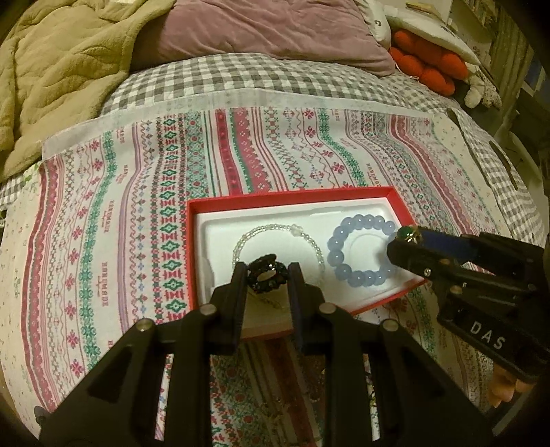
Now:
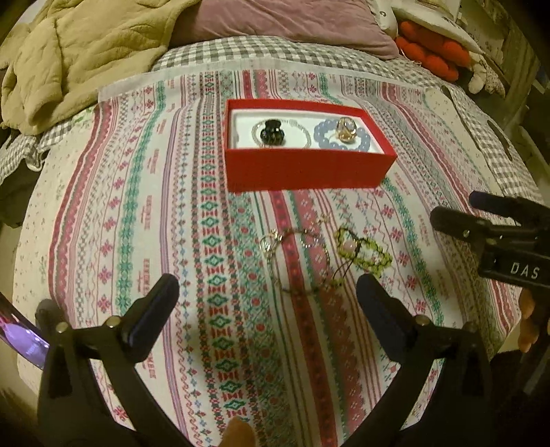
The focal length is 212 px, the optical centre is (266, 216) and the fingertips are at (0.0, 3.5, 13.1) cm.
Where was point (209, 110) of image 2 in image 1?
[170, 178]
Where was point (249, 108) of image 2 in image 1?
[226, 209]
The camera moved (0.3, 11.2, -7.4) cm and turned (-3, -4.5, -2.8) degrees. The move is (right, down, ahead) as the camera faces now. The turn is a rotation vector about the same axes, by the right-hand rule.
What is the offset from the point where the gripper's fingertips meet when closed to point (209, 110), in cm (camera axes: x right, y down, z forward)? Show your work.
Same point in image 1: (170, 178)
Lens distortion: too large to triangulate
Depth ≈ 27.9 cm
Right of the camera ≈ -8.4 cm
Down from the camera ≈ -15.9 cm
From the fingertips = (right, down, depth) − fingertips = (-8.4, -15.9, 27.9) − (0.0, 3.5, 13.1) = (-8.4, -19.4, 14.8) cm
Is that point where the fingertips would close? no
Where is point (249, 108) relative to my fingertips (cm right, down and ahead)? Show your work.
Same point in image 1: (226, 209)
Lens distortion: too large to triangulate
Depth ≈ 22.2 cm
Right of the camera ≈ -1.9 cm
Down from the camera ≈ -12.6 cm
From the fingertips = (right, down, depth) − fingertips = (-1.9, -12.6, 22.2) − (0.0, 3.5, 13.1) = (-1.9, -16.1, 9.1) cm
Is that point where the fingertips would close? no
